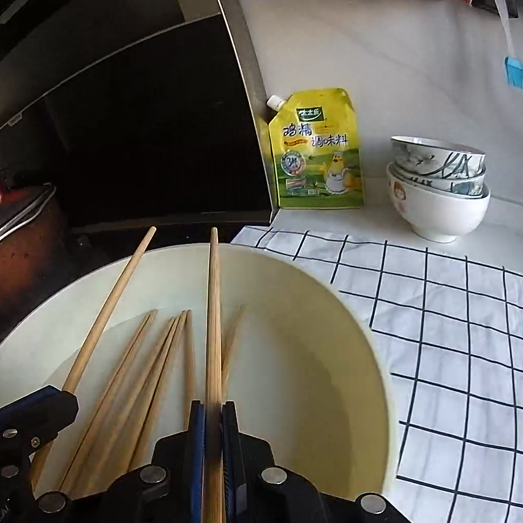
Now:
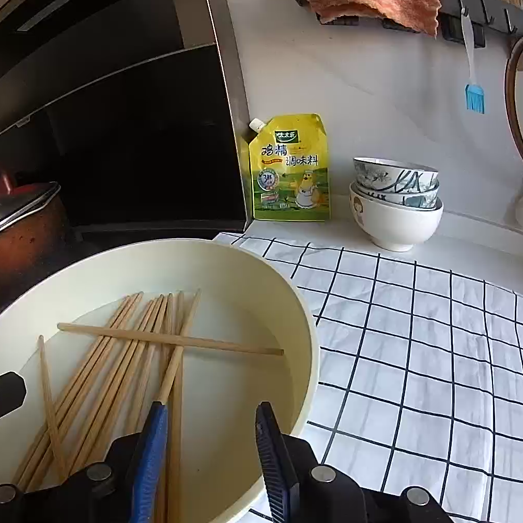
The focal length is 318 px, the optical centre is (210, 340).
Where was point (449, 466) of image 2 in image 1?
[510, 507]
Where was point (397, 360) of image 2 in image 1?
[457, 382]
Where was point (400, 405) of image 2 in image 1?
[463, 439]
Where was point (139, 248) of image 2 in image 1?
[153, 258]
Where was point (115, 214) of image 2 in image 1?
[124, 210]
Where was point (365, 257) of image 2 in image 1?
[411, 252]
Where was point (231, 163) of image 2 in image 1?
[250, 146]
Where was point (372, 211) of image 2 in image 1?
[416, 198]
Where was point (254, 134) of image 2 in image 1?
[273, 112]
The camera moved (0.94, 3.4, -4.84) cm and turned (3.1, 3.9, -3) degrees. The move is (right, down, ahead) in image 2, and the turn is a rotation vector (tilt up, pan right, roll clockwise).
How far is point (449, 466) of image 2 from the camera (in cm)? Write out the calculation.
Same point in image 1: (510, 507)
Lens distortion: too large to triangulate
Depth ≈ 16.7 cm
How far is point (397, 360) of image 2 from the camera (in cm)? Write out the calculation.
Same point in image 1: (457, 382)
Lens distortion: too large to triangulate
Depth ≈ 24.4 cm
